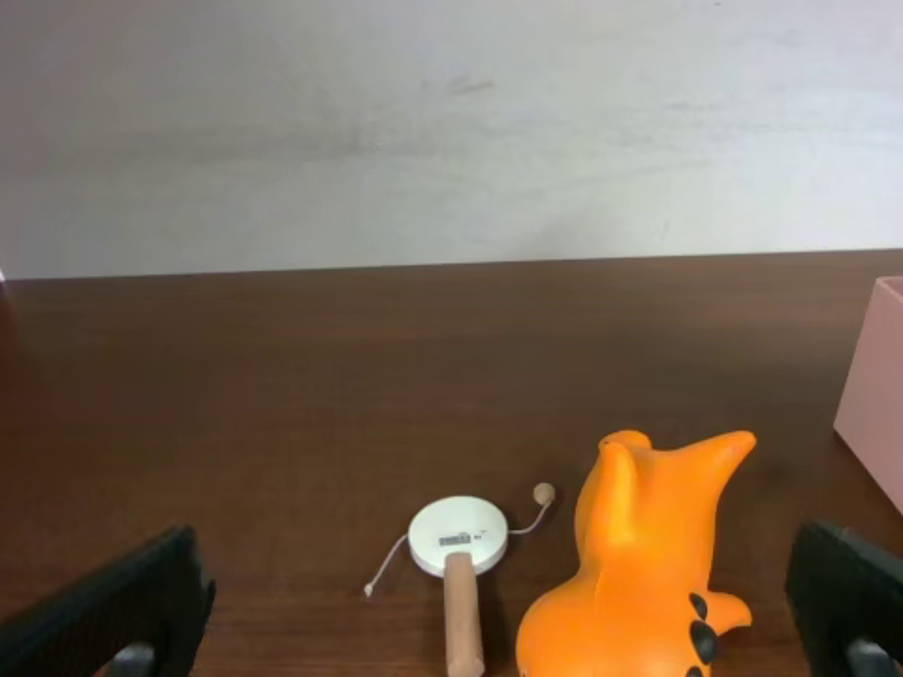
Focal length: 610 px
- Please tell me how far I should go up or down in the tool frame to center on the wooden handle @ column 461, row 623. Report lengths in cm. Roughly is fine. Spell it out.
- fifteen centimetres down
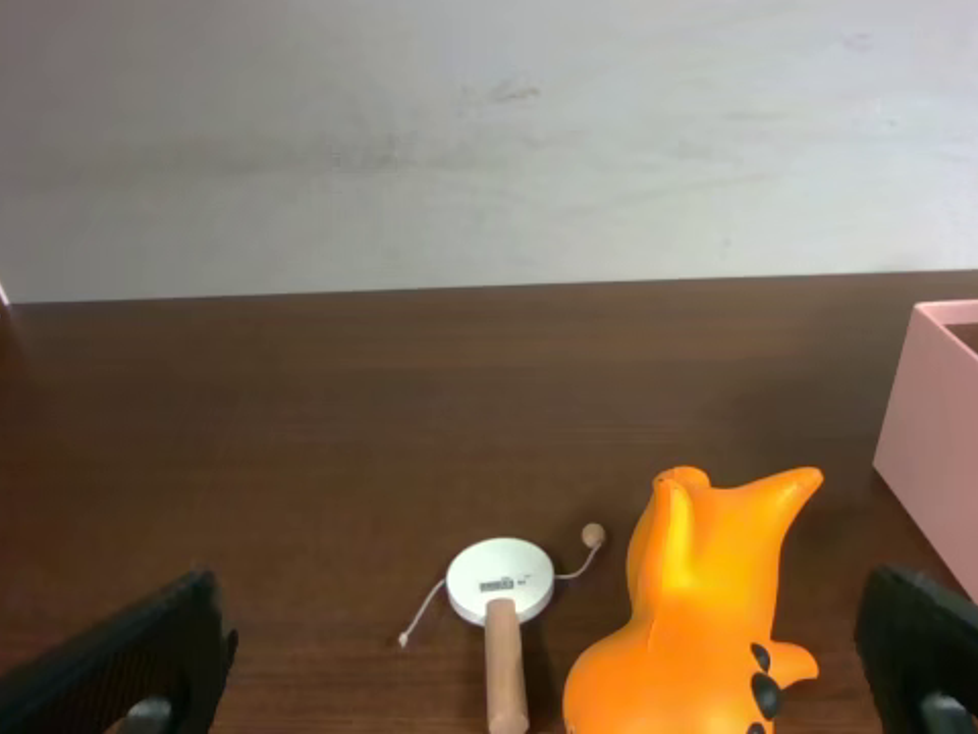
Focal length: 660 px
- Please tell me how far I should go up or down in the tool frame to center on the orange toy @ column 685, row 673. Report lengths in cm. Roughly is fine. Spell it out.
- ten centimetres down
